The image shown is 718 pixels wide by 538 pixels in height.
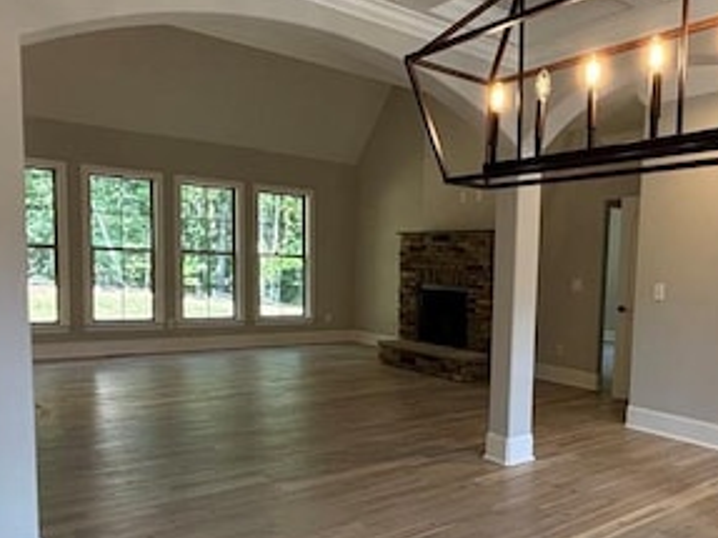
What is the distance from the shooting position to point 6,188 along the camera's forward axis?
9.79 ft

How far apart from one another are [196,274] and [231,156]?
1.80 m

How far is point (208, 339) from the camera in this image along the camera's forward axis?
402 inches

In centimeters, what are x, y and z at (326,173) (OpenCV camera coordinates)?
(-36, -149, 1122)

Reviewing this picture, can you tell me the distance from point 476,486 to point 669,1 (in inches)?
117

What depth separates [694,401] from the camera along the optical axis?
4.63 m

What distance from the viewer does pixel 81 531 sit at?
355 cm

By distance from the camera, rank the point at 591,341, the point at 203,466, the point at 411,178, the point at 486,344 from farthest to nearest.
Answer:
the point at 411,178 > the point at 486,344 > the point at 591,341 > the point at 203,466

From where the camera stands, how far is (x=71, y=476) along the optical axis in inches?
175

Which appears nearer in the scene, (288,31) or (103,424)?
(288,31)

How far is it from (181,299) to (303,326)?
185 cm

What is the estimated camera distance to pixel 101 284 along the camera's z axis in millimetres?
9741

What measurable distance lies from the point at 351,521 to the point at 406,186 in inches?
290

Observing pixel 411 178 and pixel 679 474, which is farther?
pixel 411 178

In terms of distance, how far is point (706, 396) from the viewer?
4.54 metres

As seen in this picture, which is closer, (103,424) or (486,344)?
(103,424)

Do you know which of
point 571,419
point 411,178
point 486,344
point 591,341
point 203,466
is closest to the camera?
point 203,466

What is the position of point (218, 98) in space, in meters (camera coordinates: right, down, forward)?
(-1.69, -2.22, 9.72)

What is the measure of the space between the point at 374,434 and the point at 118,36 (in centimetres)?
575

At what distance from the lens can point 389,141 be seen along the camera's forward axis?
10.7 meters

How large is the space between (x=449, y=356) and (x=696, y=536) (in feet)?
16.0

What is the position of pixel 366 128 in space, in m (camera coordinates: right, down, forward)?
(0.28, -2.19, 10.97)

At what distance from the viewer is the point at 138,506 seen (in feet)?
12.6
